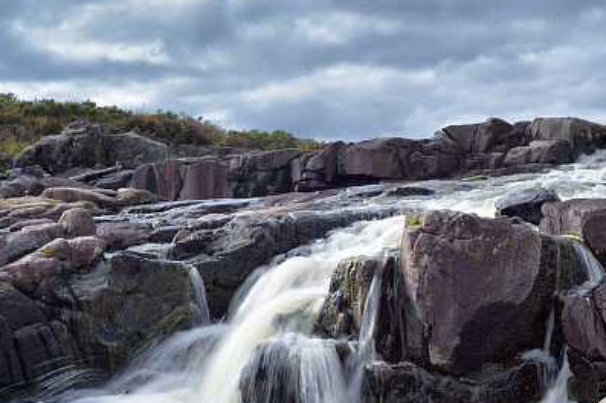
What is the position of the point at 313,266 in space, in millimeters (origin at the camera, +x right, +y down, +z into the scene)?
(218, 1275, 15349)

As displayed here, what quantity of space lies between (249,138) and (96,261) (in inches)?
1422

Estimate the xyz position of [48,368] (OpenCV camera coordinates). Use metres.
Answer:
(-4.52, 2.99, 14.23)

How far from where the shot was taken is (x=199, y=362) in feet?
46.1

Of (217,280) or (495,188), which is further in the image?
(495,188)

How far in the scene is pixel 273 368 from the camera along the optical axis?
40.6 feet

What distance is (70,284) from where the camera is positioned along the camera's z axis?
1526 centimetres

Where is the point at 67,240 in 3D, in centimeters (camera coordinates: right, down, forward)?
(-466, 79, 1603)

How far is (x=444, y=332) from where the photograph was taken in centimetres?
1181

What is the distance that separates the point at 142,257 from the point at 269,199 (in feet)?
45.5

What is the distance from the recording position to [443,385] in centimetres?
1166

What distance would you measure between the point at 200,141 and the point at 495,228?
3763cm

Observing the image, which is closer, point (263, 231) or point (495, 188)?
point (263, 231)

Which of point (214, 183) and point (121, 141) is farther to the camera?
point (121, 141)

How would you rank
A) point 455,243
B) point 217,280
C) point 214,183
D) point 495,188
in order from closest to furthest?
1. point 455,243
2. point 217,280
3. point 495,188
4. point 214,183

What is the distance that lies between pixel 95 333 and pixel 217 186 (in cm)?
1852

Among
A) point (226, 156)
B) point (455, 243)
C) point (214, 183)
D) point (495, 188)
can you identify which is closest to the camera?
point (455, 243)

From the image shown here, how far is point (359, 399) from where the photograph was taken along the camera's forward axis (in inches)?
469

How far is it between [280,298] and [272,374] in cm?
254

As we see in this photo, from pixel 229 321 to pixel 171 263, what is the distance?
5.28 feet

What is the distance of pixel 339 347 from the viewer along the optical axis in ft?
40.6

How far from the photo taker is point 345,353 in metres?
12.3

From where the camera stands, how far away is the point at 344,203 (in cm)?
2467
